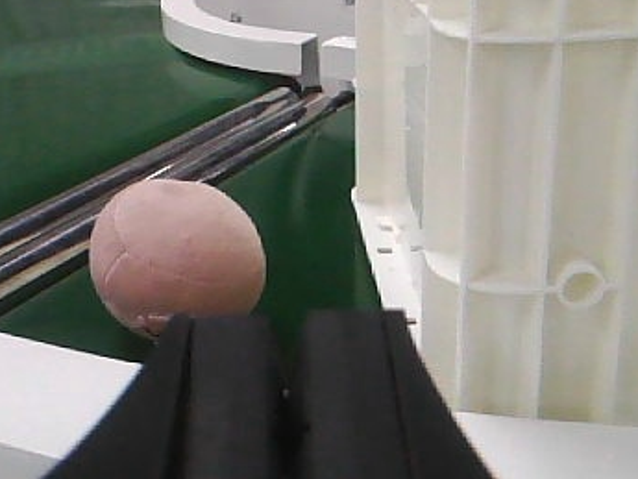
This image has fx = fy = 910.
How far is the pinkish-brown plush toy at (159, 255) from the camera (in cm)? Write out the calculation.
Actual size ≈ 7.4 cm
Endpoints: (91, 273), (255, 231)
Size in the image = √((255 − 91)² + (273 − 231)²) = 169 px
Distance from the camera = focal length × actual size / size in the image = 910 × 7.4 / 169 = 39.8 cm
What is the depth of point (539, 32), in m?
0.282
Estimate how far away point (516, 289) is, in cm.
30.6
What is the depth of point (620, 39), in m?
0.284
